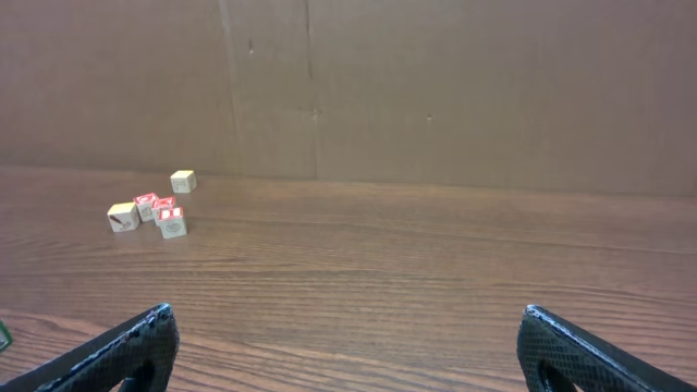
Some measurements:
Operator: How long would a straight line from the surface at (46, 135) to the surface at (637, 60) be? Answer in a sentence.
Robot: I get 1.073 meters.
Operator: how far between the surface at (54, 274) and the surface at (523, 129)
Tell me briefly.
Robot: Best guess: 0.671 meters.
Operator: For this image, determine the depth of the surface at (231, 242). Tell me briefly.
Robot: Roughly 0.474 meters from the viewpoint.
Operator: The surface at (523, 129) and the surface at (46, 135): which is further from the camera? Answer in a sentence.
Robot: I'd go with the surface at (46, 135).
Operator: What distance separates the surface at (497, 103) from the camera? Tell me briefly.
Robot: About 0.545 meters from the camera.
